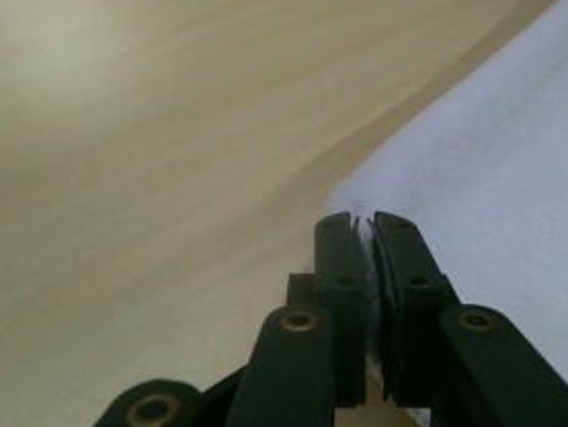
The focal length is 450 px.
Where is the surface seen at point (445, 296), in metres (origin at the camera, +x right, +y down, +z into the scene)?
(0.028, 0.014, 0.075)

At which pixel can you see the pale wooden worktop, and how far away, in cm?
[91,150], 15.8 cm

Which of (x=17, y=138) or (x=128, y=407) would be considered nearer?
(x=128, y=407)

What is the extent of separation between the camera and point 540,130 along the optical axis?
192mm

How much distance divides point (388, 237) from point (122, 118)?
11.7cm

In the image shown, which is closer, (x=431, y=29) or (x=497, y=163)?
(x=497, y=163)

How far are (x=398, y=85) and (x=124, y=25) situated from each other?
12.5 centimetres

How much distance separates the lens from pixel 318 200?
16.7 centimetres

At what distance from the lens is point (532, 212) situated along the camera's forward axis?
169mm

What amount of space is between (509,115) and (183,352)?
0.164m

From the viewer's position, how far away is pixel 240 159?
0.557 feet

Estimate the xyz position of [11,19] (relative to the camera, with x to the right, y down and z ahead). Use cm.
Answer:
(-10.6, -7.6, 18.3)

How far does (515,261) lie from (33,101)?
0.182m

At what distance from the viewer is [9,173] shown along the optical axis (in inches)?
5.82

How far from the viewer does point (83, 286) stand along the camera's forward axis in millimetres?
134

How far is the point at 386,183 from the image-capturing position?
5.92 inches

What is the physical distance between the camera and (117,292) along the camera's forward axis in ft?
0.442

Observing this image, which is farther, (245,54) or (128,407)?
(245,54)
